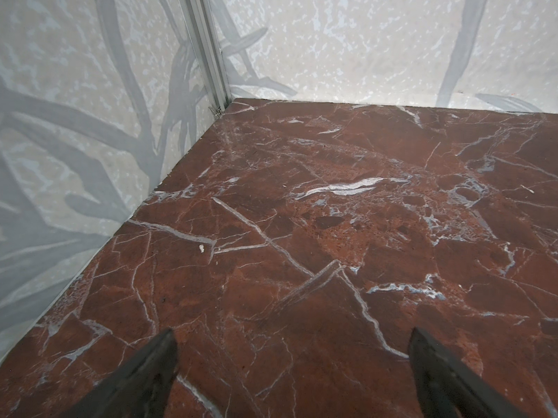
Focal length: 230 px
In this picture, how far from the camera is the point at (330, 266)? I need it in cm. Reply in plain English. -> The estimated depth of the point at (330, 266) from the camera is 19.5 centimetres.
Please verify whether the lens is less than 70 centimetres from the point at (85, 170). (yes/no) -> Yes
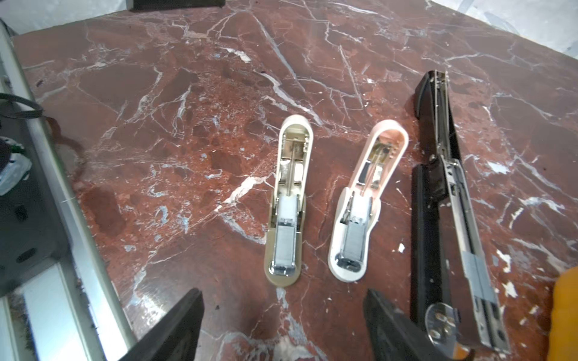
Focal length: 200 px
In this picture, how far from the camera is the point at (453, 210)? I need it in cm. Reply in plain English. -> The estimated depth of the point at (453, 210) from the camera is 15.3 centimetres.
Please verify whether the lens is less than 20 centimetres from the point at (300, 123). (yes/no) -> Yes
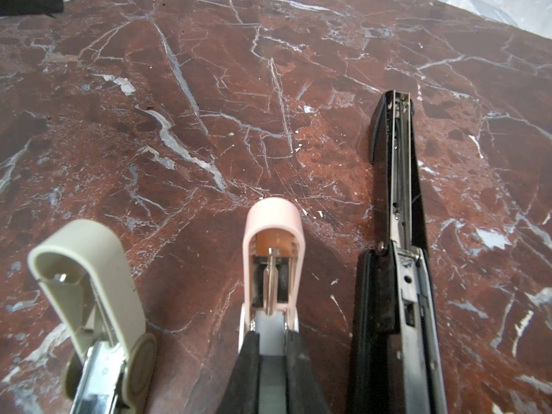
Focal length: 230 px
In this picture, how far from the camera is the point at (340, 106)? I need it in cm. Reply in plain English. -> The estimated depth of the point at (340, 106) from the camera is 23.3 centimetres.
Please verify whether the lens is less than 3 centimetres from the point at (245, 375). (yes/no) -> No
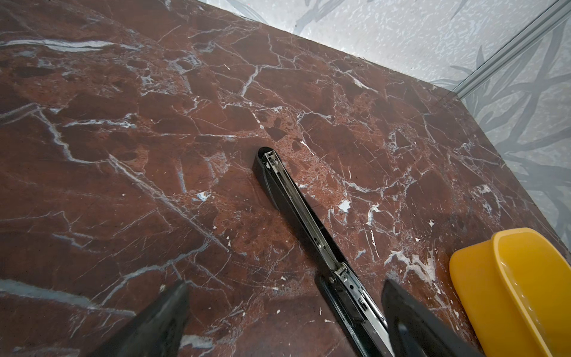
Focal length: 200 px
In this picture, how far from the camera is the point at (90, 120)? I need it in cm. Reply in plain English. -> The estimated depth of the point at (90, 120) from the camera is 19.8 centimetres.
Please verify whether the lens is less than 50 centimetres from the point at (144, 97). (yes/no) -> Yes
